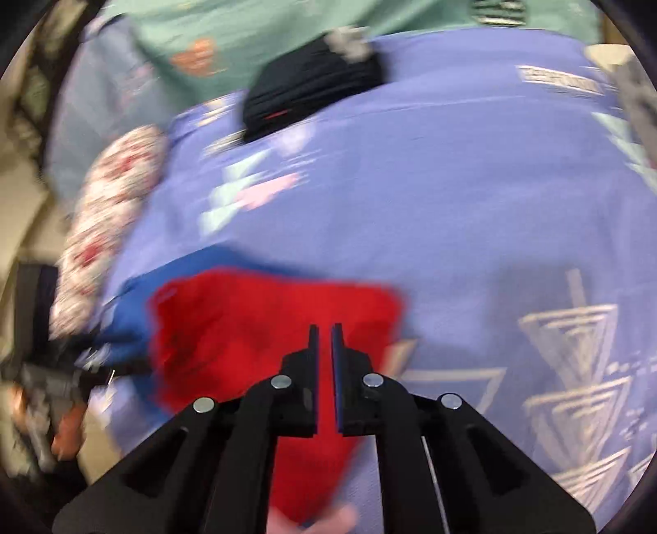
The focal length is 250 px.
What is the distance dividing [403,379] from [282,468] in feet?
0.293

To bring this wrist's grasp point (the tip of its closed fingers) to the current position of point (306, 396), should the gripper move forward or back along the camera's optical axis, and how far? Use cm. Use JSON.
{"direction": "back", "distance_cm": 5.5}

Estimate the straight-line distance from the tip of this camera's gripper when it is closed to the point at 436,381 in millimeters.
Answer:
73

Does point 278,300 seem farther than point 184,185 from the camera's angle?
No

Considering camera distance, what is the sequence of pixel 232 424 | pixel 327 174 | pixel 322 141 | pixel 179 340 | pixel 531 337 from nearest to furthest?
pixel 232 424 → pixel 531 337 → pixel 179 340 → pixel 327 174 → pixel 322 141

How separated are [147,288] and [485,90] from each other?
20.53 inches

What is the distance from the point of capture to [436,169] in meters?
0.206

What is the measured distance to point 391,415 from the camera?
0.061 metres

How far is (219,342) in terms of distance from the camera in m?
0.182

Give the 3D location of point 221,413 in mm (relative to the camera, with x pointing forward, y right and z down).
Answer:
(65, -33, 46)

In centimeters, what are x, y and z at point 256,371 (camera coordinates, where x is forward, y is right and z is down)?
(16.1, -4.8, 7.2)

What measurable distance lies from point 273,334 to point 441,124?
0.893ft

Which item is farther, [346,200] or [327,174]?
[327,174]

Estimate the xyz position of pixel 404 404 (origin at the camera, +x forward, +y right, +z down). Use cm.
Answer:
(6.5, 2.4, 4.1)

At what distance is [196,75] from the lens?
490mm

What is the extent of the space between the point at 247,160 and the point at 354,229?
0.263m

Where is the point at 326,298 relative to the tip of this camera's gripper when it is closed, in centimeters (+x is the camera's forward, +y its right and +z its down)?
(3.3, 0.0, -1.7)

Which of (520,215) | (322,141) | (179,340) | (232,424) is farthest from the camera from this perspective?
(322,141)

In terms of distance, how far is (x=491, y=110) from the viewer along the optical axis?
0.207 metres

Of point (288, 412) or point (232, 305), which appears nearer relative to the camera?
point (288, 412)

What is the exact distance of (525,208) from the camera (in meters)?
0.150

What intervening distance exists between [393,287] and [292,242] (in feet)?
0.365

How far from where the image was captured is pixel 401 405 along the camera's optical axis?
0.065m

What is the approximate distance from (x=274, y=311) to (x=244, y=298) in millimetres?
29

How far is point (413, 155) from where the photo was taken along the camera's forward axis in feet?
0.743

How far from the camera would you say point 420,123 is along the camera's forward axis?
0.243 m

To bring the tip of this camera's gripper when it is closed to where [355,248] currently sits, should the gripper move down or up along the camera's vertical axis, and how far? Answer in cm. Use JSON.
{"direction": "up", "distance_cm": 5.2}
